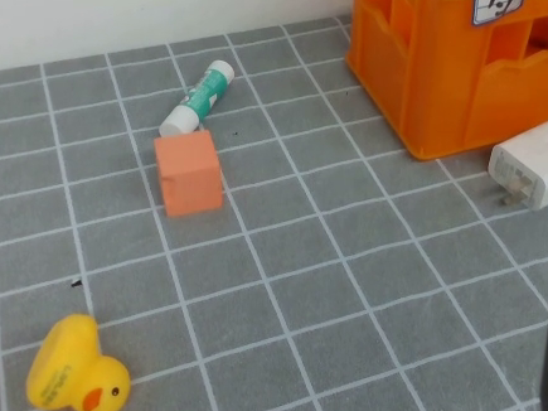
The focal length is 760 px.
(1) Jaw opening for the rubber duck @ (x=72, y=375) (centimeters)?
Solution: 4.5cm.
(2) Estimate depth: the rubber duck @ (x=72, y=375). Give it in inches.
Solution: 14.3in.
